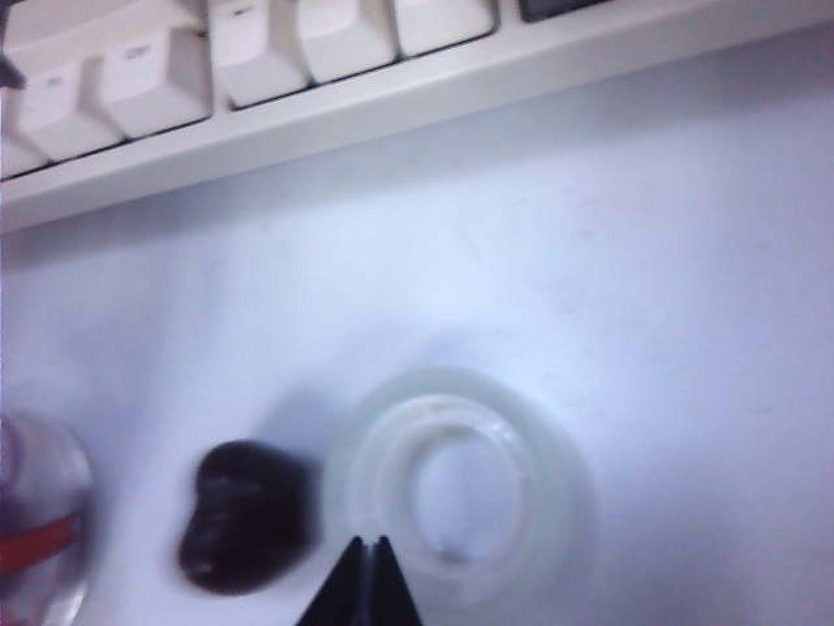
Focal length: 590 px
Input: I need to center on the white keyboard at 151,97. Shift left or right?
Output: Pretty sure it's left.
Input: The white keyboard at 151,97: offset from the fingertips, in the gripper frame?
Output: It's 2.0 in left, 2.2 in up and 2.6 in forward in the gripper's frame.
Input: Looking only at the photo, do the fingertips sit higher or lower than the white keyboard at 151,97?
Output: In the photo, the fingertips appear lower than the white keyboard at 151,97.
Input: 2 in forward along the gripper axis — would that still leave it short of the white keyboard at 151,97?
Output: Yes.
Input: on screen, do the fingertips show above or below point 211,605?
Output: The fingertips appear above point 211,605 in the image.
